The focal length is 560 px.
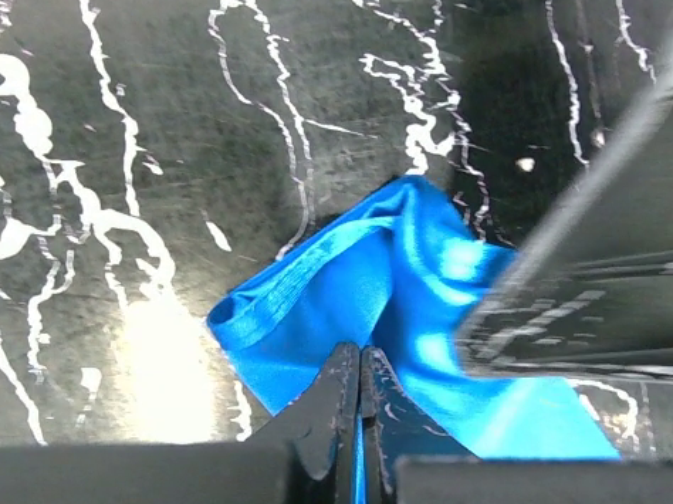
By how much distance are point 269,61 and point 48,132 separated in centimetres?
6.8

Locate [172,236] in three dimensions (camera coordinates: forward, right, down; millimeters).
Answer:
(173, -50, -5)

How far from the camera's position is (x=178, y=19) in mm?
170

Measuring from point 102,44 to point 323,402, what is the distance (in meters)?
0.130

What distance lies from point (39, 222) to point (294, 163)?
78 mm

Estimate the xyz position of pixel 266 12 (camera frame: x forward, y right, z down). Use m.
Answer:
(0.172, -0.021, -0.072)

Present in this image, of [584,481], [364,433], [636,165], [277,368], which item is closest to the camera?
[584,481]

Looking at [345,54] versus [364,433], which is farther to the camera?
[345,54]

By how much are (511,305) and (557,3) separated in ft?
0.359

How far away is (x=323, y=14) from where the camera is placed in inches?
6.83

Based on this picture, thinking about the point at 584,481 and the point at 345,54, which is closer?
the point at 584,481

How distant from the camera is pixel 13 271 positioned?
0.170 meters

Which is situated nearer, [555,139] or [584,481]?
[584,481]

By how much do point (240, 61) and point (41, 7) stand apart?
5.7 cm

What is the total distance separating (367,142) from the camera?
17.7cm

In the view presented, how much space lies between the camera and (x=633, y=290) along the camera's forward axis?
0.115m

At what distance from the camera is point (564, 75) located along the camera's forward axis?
0.181 m

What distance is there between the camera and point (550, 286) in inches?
4.90

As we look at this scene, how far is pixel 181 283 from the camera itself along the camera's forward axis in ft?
0.572

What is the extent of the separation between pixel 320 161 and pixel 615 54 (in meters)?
0.105

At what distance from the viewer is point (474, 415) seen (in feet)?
0.523

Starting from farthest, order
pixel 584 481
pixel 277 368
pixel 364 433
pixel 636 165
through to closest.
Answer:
pixel 277 368
pixel 636 165
pixel 364 433
pixel 584 481

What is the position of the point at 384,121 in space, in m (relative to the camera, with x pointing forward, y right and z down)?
(0.177, 0.015, -0.041)
